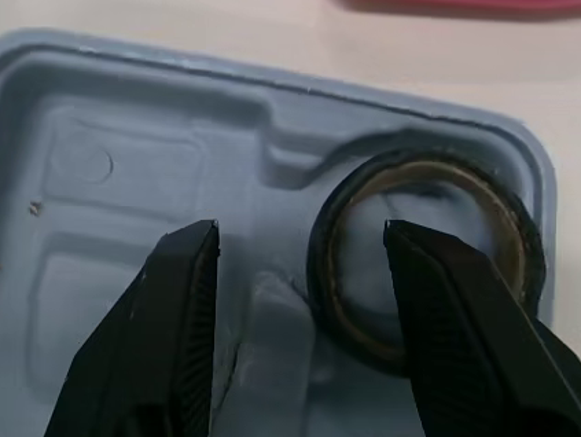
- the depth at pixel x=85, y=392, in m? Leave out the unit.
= 0.060
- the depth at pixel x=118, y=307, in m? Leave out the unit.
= 0.071
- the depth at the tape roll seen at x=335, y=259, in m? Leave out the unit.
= 0.110
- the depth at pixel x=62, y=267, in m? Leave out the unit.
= 0.110
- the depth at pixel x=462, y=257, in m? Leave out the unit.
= 0.079
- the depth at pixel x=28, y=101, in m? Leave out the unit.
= 0.107
